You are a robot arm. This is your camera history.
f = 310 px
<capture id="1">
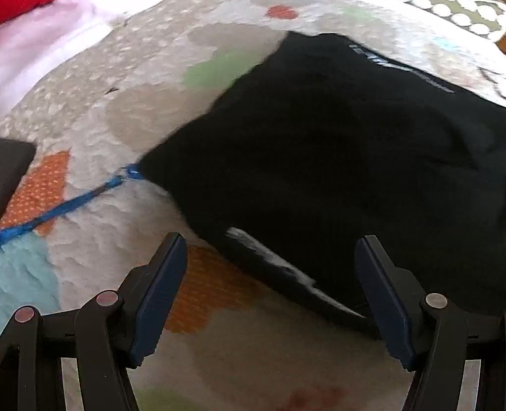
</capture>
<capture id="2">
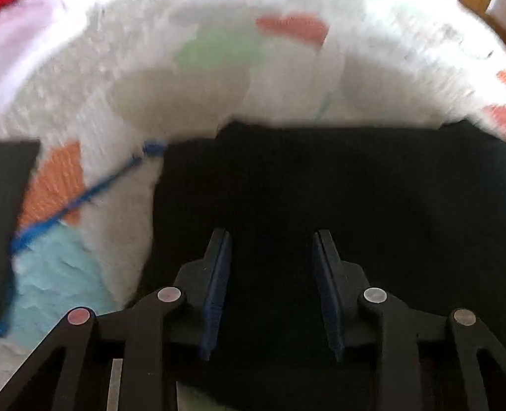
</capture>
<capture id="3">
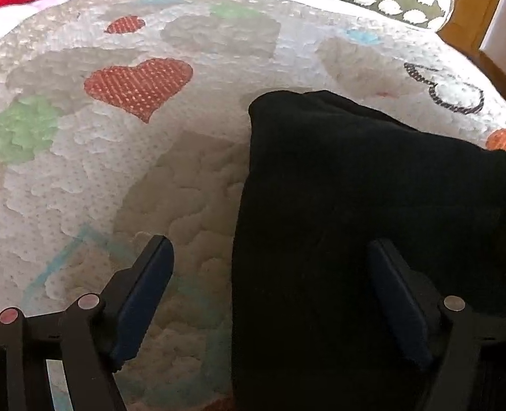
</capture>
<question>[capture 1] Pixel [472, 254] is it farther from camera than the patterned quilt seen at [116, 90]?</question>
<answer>No</answer>
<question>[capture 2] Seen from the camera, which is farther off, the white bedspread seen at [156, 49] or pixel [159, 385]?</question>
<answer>The white bedspread seen at [156, 49]</answer>
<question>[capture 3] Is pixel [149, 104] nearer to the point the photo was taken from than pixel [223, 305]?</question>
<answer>No</answer>
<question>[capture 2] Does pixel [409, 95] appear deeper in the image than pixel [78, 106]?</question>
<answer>Yes</answer>
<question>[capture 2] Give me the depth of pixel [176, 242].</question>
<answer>15.4 centimeters</answer>
